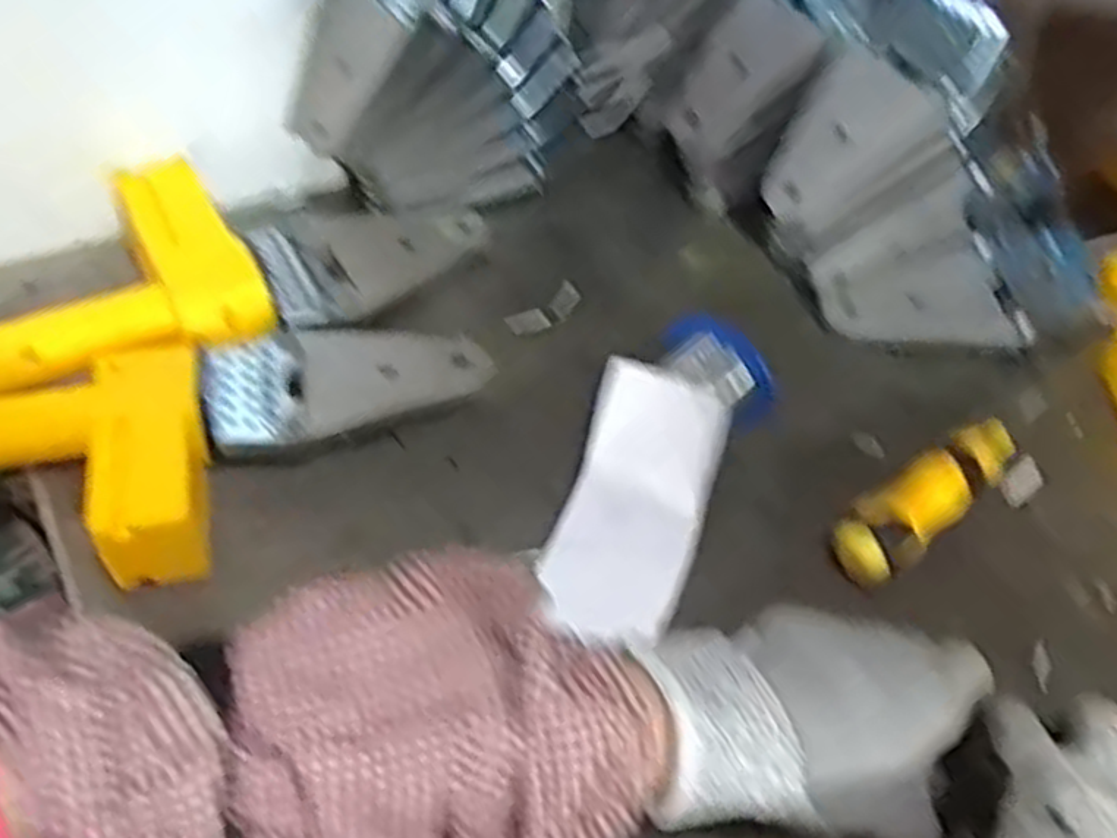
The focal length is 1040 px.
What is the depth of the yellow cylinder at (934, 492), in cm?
49.7
